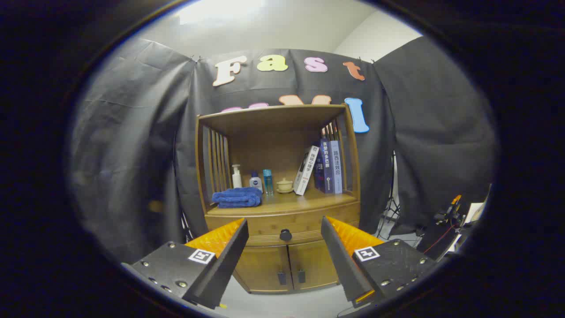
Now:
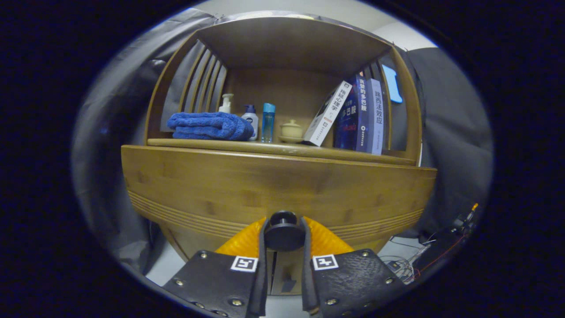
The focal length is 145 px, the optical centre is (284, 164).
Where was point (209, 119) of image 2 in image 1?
[240, 198]
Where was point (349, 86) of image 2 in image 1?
[317, 149]
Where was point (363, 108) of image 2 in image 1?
[327, 165]
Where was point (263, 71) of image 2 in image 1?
[254, 137]
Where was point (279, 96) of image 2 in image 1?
[270, 157]
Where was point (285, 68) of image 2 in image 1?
[269, 132]
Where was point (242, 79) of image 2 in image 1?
[239, 144]
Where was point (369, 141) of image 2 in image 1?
[333, 187]
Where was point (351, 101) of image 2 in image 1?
[319, 159]
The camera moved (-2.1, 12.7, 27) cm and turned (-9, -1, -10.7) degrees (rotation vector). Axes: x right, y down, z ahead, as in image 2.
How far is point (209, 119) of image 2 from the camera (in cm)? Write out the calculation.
Same point in image 1: (240, 198)
Lens distortion: too large to triangulate
Depth ~ 23.9 cm
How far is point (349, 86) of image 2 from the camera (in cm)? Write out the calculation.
Same point in image 1: (317, 149)
Lens distortion: too large to triangulate
Depth ~ 35.7 cm
